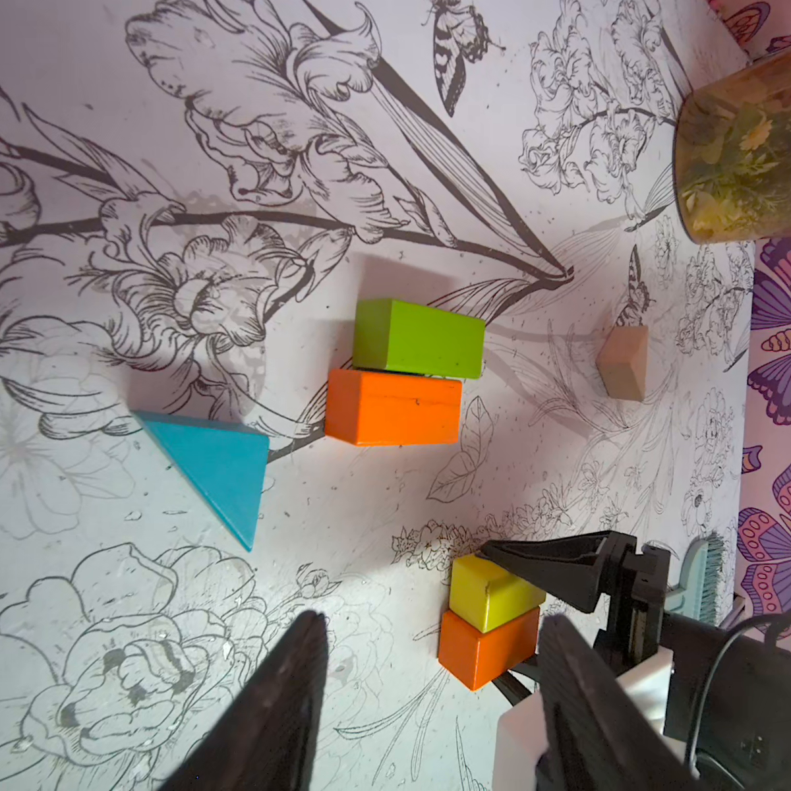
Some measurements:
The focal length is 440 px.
Operator: Suppose wrapping paper unrolled sideways across the frame reached the tan wedge first and the teal triangle second. Which edge, left or right, did it start at?
Robot: Right.
Operator: If a background remover erased everything farther away than the nearer of the green block at 417,338 and the tan wedge, would the green block at 417,338 survive?
Robot: Yes.
Operator: If I tell a helper to swap the green block at 417,338 with the tan wedge, in which direction would they carry the tan wedge across the image, left or right?
Robot: Left.
Operator: A robot computes the horizontal offset from the teal triangle to the green block at 417,338 in image pixels, with x increasing rightward. Is that offset negative or positive?
Robot: Positive.
Operator: Switching sharp focus from the tan wedge to the green block at 417,338, should the focus distance move farther or nearer?
Robot: Nearer.
